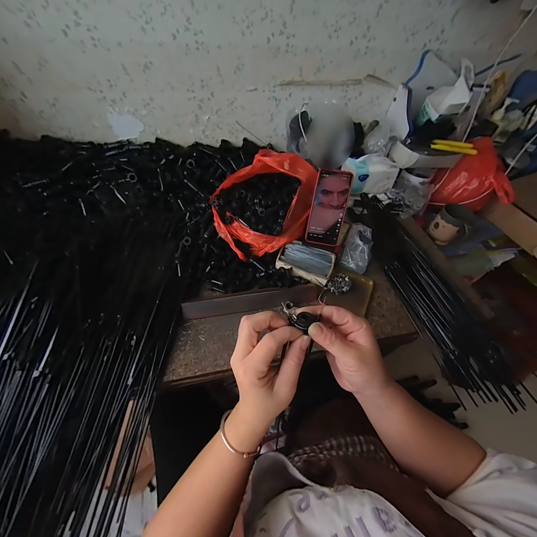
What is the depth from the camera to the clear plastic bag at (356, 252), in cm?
59.5
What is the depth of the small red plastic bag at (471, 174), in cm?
75.4
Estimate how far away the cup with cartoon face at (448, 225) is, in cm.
73.5
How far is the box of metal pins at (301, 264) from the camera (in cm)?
57.5
